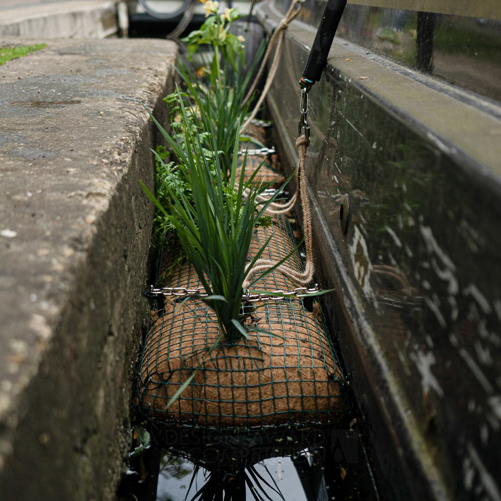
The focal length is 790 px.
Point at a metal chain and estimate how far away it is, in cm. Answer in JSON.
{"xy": [245, 297], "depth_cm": 127.5}
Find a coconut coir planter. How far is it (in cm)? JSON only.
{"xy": [243, 363], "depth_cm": 121.7}
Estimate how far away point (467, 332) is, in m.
0.88
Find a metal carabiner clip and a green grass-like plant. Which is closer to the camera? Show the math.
Metal carabiner clip: pixel (304, 114), depth: about 142.2 cm
Green grass-like plant: pixel (215, 223), depth: about 121.9 cm
Depths: 121.9 < 142.2
Closer: green grass-like plant
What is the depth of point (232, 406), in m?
1.19
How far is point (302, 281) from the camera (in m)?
1.38
